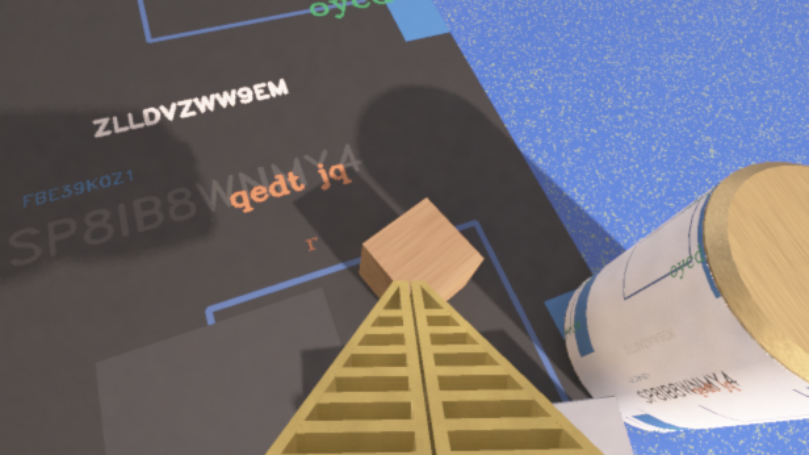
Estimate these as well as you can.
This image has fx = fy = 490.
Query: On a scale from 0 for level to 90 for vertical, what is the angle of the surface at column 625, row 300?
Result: 90 deg
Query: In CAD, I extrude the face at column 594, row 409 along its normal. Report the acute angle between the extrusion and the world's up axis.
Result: 0 deg
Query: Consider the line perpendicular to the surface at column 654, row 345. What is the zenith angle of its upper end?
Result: 90 deg
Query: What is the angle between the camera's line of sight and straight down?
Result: 26 deg
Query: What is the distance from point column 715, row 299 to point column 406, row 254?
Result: 10.9 cm
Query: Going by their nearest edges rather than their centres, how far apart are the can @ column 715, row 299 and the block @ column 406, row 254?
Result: 4.9 cm
